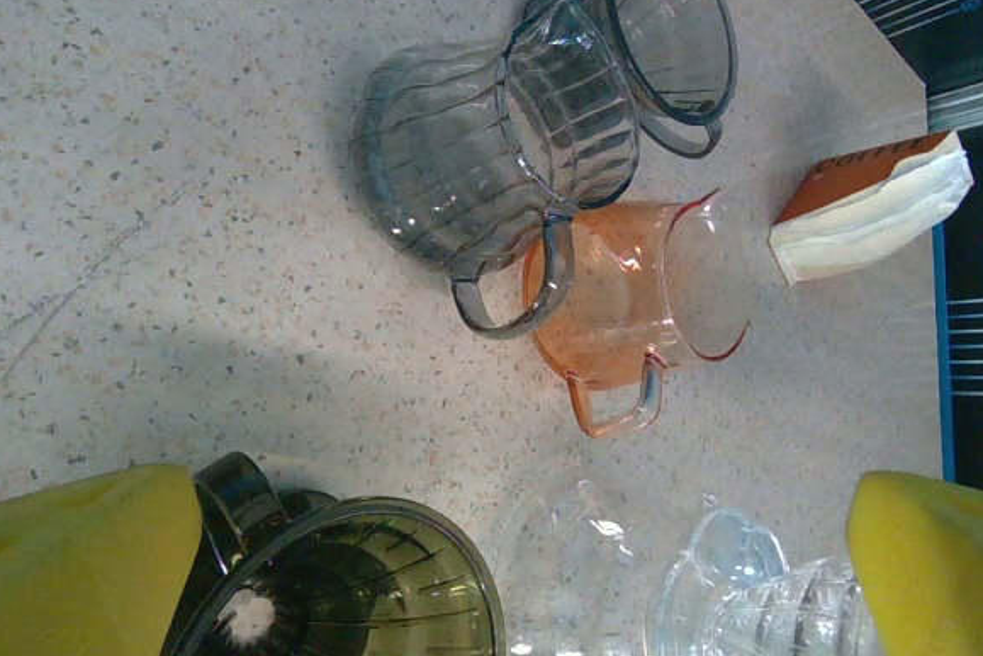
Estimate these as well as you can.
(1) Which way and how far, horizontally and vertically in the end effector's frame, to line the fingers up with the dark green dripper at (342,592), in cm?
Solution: The alignment correction needed for the dark green dripper at (342,592) in the tool frame is 6.3 cm left and 13.9 cm down.
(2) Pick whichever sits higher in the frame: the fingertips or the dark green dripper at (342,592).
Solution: The fingertips are higher in the frame.
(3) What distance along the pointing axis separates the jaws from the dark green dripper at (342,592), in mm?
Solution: Along the gripper's pointing direction, the dark green dripper at (342,592) lies ahead of the fingertips by 86 mm.
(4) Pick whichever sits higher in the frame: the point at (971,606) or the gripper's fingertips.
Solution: In the frame, the gripper's fingertips appear higher than the point at (971,606).
